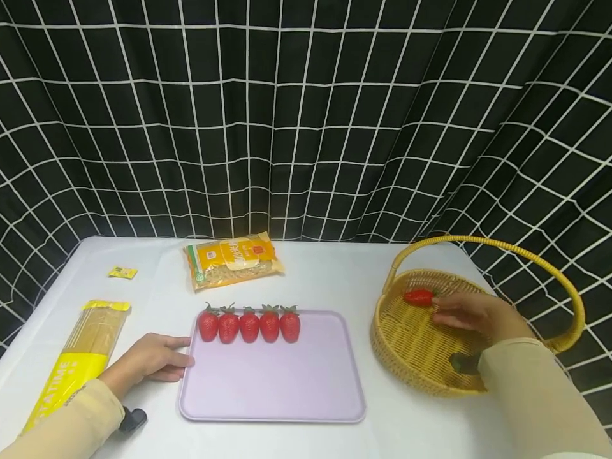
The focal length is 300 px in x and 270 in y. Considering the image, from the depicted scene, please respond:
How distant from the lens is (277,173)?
0.649m

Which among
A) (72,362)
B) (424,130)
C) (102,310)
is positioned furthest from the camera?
(424,130)

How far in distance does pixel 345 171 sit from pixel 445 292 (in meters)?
0.356

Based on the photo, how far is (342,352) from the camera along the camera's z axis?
577mm

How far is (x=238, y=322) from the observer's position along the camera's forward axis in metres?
0.575

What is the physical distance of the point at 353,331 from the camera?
61.7cm

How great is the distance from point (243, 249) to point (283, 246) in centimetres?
11.0

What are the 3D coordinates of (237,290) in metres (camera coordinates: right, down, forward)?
(-0.150, 0.148, 0.650)

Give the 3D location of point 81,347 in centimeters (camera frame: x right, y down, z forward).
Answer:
(-39.6, 23.3, 48.6)

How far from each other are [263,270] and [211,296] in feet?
0.442

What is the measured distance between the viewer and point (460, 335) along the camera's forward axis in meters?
0.645

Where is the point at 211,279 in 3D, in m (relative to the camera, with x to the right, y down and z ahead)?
(-0.209, 0.123, 0.654)

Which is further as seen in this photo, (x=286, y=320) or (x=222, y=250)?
(x=222, y=250)

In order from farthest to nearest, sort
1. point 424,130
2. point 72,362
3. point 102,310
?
point 424,130 > point 102,310 > point 72,362

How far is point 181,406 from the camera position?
0.458 meters

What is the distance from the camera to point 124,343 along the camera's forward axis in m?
0.519

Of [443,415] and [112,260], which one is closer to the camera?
[443,415]

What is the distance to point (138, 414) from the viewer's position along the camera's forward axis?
423 millimetres

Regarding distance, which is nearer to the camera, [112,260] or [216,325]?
[216,325]

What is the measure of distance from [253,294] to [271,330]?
0.321ft

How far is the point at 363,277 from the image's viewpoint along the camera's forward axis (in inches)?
28.94

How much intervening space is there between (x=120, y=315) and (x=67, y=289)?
165 millimetres

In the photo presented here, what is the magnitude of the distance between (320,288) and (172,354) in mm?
344
